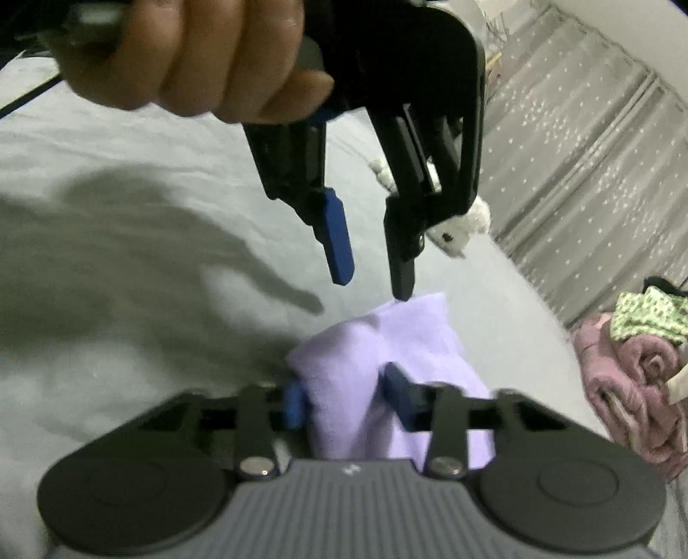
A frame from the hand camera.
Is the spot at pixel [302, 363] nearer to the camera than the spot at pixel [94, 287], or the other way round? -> The spot at pixel [94, 287]
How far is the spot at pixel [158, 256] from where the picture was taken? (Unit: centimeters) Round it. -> 13 centimetres
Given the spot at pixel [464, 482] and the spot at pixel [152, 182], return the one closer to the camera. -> The spot at pixel [464, 482]
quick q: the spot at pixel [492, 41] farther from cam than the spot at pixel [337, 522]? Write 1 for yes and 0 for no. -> 1
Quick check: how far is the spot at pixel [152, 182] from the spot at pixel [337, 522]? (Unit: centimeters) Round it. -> 19 centimetres
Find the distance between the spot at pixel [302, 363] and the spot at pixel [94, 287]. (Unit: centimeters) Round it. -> 9 centimetres
